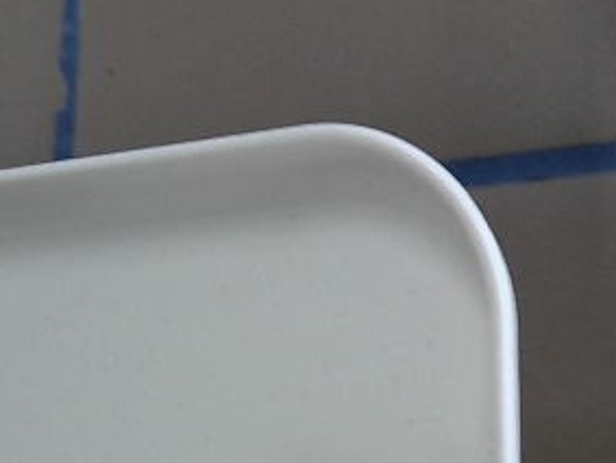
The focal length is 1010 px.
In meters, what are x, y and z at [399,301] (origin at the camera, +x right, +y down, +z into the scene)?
(0.018, 0.013, 0.195)

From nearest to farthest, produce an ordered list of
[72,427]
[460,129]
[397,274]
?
[397,274]
[72,427]
[460,129]

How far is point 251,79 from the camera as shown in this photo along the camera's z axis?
38.2 centimetres

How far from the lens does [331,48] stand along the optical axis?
14.51 inches

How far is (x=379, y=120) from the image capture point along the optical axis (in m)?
0.353

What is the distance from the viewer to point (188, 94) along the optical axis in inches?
15.49

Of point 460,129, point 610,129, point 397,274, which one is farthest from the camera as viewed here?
point 460,129

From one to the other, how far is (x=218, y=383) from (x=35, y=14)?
277 mm

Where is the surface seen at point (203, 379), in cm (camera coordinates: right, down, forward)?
(-2.2, 3.1, 21.0)

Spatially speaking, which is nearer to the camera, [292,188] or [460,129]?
[292,188]

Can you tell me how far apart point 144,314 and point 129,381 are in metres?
0.015

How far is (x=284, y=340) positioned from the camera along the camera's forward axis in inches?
8.03

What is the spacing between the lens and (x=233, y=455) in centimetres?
20.4

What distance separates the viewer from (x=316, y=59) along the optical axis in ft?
1.215

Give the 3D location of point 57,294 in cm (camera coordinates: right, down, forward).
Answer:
(-5.4, 1.4, 22.8)

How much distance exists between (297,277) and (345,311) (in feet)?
0.043

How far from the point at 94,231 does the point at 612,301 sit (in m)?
0.158

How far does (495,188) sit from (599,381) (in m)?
0.072

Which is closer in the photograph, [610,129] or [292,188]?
[292,188]

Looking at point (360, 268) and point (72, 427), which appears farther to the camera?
point (72, 427)

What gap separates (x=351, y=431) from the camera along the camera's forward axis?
19.4cm

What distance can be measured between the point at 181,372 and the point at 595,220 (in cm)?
15.3

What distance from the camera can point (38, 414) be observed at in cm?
22.5
